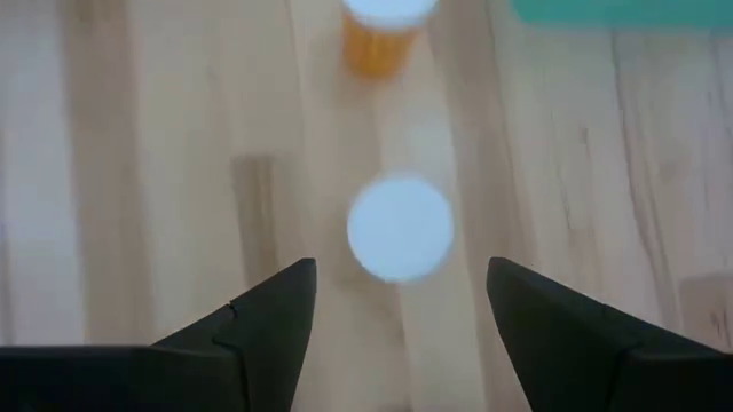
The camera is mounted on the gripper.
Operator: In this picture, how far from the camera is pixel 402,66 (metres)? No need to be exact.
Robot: 0.23
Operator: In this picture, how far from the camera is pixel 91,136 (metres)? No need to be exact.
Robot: 0.22
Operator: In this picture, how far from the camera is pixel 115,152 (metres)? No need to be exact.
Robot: 0.22
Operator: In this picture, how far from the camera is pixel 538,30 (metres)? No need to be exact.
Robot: 0.24
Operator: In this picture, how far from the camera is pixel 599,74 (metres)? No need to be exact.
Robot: 0.24
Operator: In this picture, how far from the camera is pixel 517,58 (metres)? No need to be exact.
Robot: 0.24
